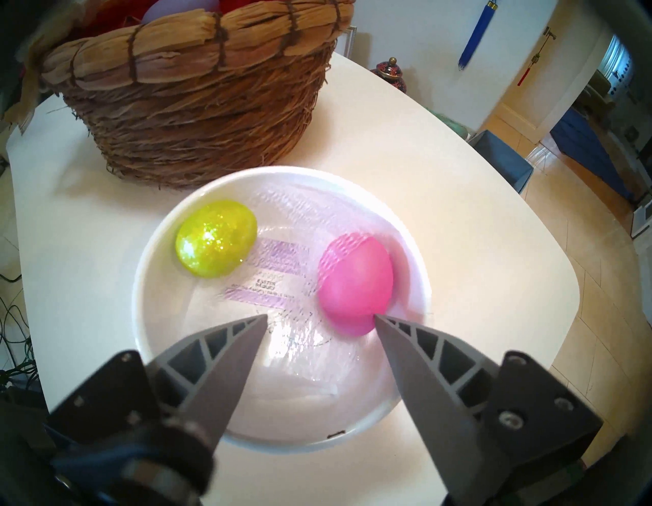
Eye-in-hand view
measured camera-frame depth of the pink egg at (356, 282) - 123 mm
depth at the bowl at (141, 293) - 99 mm
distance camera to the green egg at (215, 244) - 115 mm
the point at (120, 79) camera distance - 92 mm
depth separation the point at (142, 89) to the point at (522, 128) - 1780 mm
